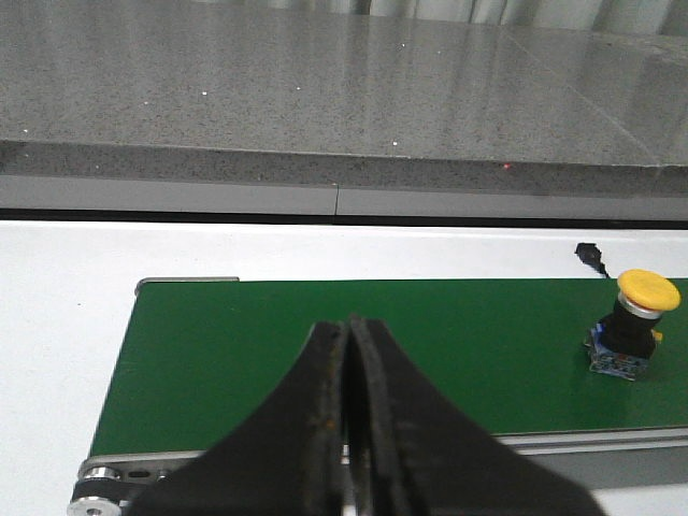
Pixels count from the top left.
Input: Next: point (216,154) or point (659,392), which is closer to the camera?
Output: point (659,392)
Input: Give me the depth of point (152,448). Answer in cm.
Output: 30.5
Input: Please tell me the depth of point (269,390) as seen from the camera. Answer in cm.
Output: 34.2
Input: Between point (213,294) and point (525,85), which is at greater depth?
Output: point (525,85)
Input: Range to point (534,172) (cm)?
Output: 60.5
